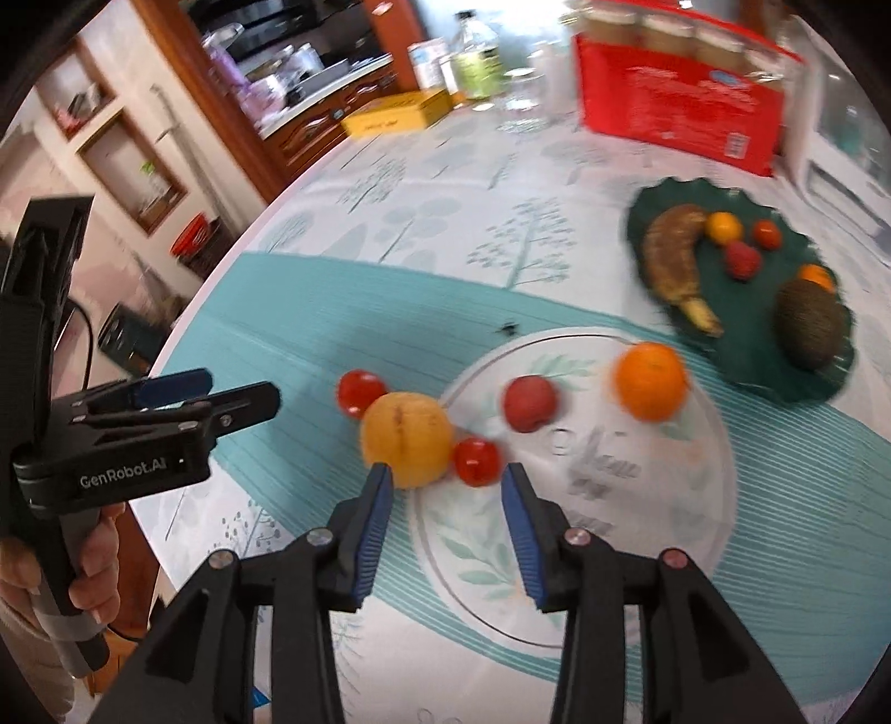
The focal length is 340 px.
teleop here, will the red fruit fit between the pads at 13 millimeters open?
A) No
B) Yes
A) No
So how far is the brown banana at (x=674, y=257) from the small tomato at (x=476, y=461)?
A) 178 millimeters
B) 372 millimeters
A) 178 millimeters
Depth of the green leaf-shaped dish from the viewer?
A) 220 millimeters
B) 420 millimeters
A) 220 millimeters
For the brown banana and the white leaf-print plate, whose distance to the camera is larger?
A) the brown banana
B) the white leaf-print plate
A) the brown banana
Tell me how far into the scene the red fruit sits, measured from the camera.
A) 175 millimeters
B) 1073 millimeters
C) 586 millimeters
D) 320 millimeters
A) 175 millimeters
